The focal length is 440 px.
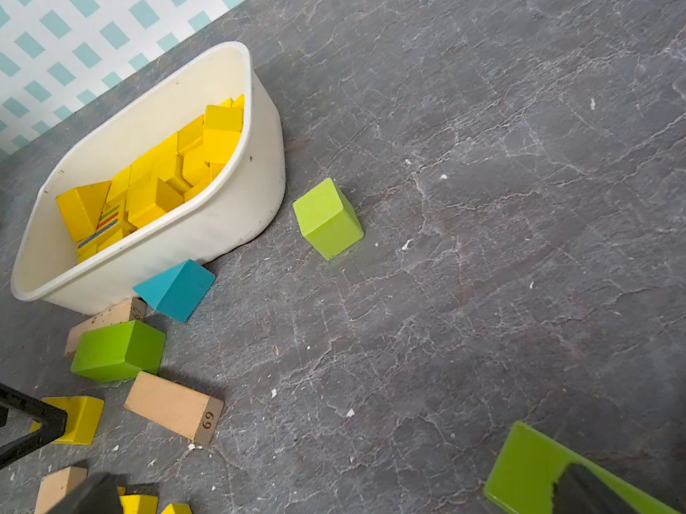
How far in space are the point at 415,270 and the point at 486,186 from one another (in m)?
0.06

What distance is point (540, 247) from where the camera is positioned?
224mm

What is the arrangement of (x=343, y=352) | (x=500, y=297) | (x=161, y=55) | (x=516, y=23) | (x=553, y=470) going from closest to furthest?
1. (x=553, y=470)
2. (x=500, y=297)
3. (x=343, y=352)
4. (x=516, y=23)
5. (x=161, y=55)

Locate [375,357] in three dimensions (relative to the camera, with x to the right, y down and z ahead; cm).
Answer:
(1.7, 5.1, 23.8)

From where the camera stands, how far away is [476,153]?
26.9cm

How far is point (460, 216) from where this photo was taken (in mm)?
254

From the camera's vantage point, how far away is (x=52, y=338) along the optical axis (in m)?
0.41

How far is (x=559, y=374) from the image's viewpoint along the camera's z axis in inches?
7.62

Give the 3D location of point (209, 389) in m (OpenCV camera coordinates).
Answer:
(-0.088, 0.081, 0.284)

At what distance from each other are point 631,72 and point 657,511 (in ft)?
0.68

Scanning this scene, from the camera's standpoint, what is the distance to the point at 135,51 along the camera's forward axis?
0.65 metres

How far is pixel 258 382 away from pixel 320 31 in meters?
0.32

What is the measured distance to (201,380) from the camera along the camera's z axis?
291 millimetres

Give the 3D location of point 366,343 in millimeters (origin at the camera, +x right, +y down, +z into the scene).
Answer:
(13, 45, 245)

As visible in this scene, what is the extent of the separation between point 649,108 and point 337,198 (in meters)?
0.17

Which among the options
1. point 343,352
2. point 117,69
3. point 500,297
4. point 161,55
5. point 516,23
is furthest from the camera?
point 117,69

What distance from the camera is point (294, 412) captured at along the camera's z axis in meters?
0.25

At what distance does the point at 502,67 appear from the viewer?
11.46 inches

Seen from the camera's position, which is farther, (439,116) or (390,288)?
(439,116)

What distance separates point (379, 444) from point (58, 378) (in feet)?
1.01

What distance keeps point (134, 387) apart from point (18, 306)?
27.8 centimetres

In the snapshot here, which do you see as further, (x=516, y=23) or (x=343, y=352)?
(x=516, y=23)

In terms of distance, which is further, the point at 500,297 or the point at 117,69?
the point at 117,69
